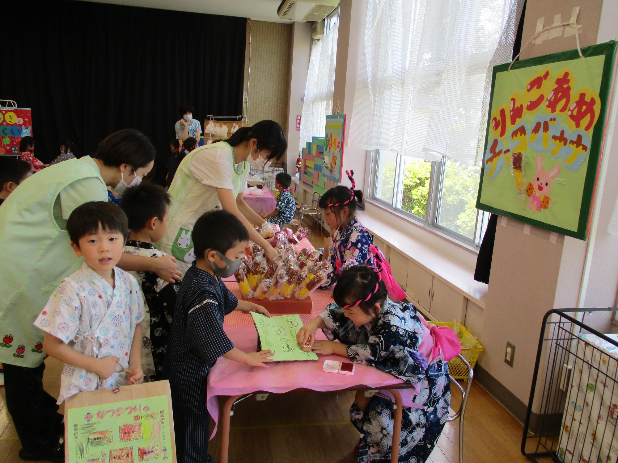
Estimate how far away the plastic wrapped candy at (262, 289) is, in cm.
208.4
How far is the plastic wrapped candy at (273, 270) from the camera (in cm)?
213.9
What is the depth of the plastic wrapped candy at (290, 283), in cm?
208.4
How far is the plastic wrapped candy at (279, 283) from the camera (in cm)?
207.4
